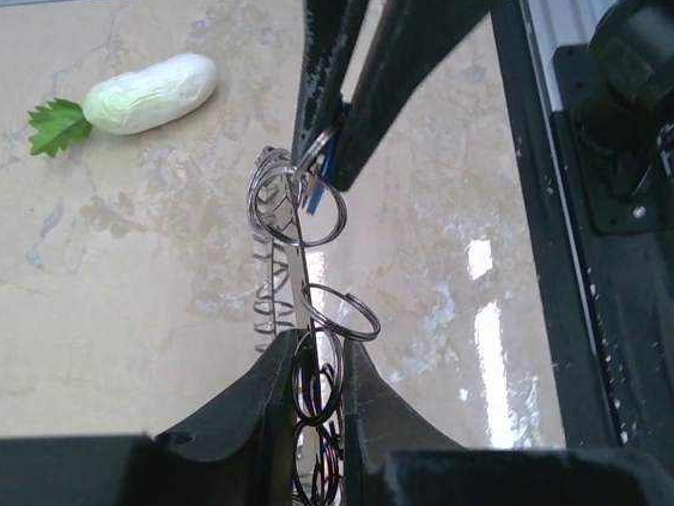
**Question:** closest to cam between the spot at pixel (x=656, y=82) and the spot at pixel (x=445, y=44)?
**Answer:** the spot at pixel (x=445, y=44)

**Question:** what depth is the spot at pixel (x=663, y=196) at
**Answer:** around 387 mm

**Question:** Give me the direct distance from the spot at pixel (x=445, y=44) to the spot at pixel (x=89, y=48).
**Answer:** around 571 mm

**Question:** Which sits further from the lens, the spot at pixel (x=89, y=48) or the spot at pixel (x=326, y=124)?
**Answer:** the spot at pixel (x=89, y=48)

